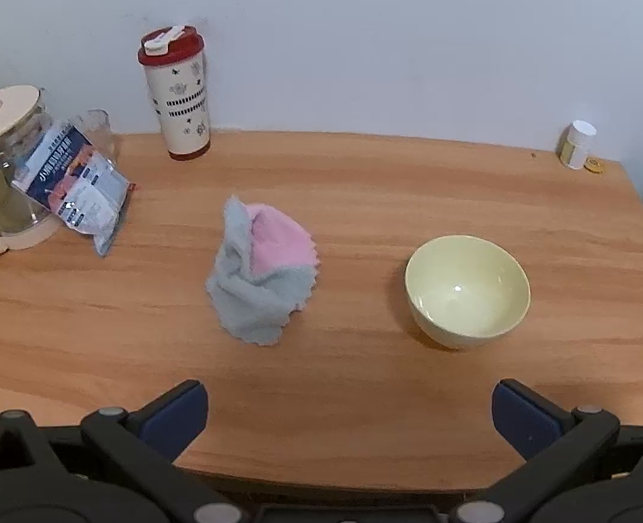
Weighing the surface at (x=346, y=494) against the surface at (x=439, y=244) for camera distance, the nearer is the surface at (x=346, y=494).
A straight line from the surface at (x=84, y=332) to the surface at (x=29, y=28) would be 46.6cm long.
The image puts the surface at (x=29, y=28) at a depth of 50.0cm.
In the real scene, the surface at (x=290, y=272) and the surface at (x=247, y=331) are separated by 7.8cm, point to point.
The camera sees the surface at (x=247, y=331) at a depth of 41.4cm.
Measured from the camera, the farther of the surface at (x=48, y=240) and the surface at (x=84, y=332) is the surface at (x=48, y=240).
